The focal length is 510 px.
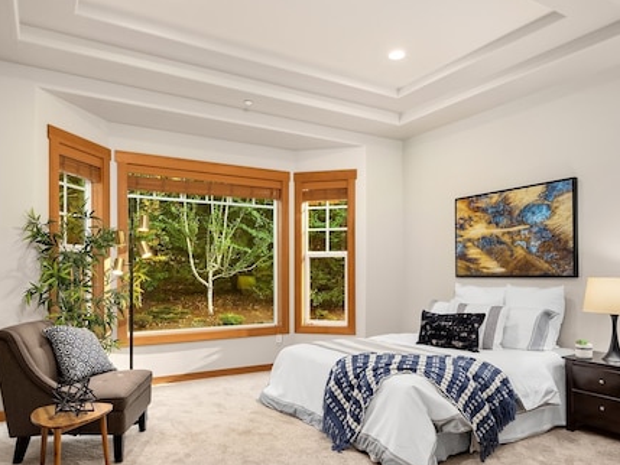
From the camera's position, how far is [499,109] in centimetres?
511

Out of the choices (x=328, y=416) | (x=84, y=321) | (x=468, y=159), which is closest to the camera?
(x=328, y=416)

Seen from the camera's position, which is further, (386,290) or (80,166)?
(386,290)

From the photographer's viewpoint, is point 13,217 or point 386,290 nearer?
point 13,217

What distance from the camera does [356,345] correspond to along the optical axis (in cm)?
422

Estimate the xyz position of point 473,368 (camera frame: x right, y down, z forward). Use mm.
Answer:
(1078, 906, 3335)

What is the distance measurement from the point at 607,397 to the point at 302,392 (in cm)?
217

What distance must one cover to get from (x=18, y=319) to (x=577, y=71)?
4.92m

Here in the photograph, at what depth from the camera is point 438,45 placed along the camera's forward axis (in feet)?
13.9

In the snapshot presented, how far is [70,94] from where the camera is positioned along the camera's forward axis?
4.26 m

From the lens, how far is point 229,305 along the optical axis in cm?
628

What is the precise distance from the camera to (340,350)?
4106mm

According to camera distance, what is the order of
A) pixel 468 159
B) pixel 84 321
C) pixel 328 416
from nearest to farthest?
pixel 328 416 < pixel 84 321 < pixel 468 159

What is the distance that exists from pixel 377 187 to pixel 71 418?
432 cm

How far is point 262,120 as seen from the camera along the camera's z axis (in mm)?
5327

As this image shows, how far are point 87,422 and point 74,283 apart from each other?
67.3 inches

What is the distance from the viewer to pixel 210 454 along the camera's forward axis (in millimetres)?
3178

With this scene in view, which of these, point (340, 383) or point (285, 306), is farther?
point (285, 306)

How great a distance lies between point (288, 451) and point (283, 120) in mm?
3438

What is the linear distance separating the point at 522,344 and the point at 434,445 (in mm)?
1649

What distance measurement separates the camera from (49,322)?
358 cm

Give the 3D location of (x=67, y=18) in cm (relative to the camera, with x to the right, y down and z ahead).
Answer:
(-169, -149, 355)

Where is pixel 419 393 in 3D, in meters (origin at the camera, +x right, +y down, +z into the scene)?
(0.65, 0.96, 2.97)
